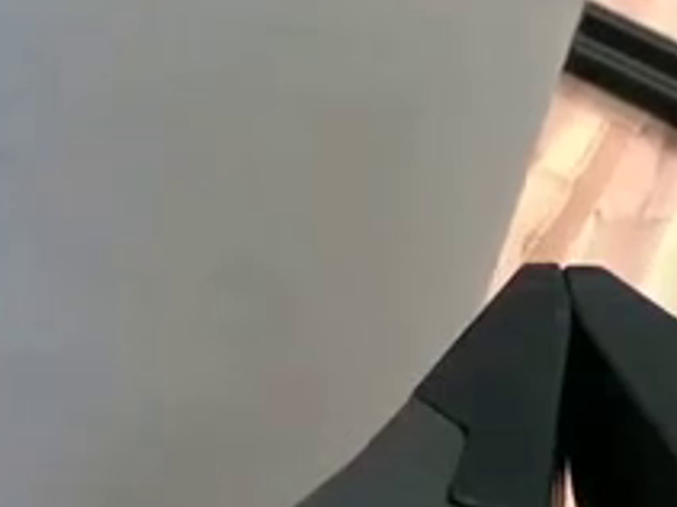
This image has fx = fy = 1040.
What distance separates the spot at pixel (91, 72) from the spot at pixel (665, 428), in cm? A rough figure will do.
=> approx 9cm
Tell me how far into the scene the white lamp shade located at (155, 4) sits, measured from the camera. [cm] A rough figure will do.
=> Approximately 13cm.
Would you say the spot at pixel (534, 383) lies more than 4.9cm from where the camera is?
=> Yes
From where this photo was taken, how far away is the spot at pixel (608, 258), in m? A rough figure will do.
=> Estimated at 0.57m.
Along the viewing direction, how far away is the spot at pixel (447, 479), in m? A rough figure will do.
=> The spot at pixel (447, 479) sits about 0.06m away.
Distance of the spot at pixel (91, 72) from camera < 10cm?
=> No
